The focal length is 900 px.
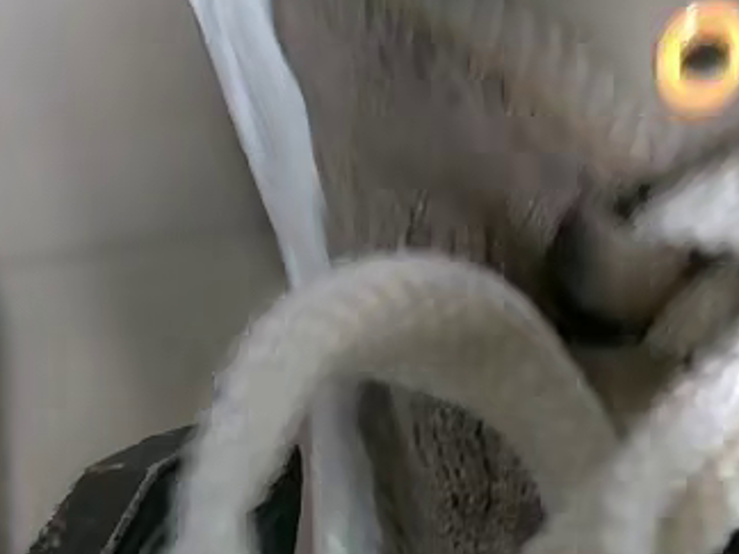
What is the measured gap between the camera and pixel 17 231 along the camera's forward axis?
0.478 ft

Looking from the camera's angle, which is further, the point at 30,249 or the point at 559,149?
the point at 30,249

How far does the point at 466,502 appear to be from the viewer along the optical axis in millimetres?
84

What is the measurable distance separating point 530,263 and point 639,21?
0.89 inches

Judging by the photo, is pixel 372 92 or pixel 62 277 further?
pixel 62 277

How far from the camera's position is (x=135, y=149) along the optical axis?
15.1 centimetres

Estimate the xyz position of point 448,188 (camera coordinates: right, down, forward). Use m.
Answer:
(0.008, -0.008, 0.085)

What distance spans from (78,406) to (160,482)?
0.069 meters

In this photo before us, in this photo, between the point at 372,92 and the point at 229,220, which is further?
the point at 229,220

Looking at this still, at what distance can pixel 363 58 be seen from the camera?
91mm

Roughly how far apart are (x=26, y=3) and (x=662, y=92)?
0.120 metres

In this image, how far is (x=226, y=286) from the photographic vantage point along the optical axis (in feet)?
0.467

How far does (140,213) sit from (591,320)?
0.290ft

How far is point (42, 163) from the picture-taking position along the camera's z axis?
0.150 meters

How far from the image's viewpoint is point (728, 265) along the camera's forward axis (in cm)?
7.6

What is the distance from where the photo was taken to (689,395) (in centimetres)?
6.8

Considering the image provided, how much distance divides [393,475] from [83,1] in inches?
4.20

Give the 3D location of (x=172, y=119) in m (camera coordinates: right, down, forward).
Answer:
(-0.031, -0.025, 0.153)

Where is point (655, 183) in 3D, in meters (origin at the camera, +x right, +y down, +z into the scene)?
(0.025, -0.008, 0.076)

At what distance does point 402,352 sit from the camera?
7.2 centimetres
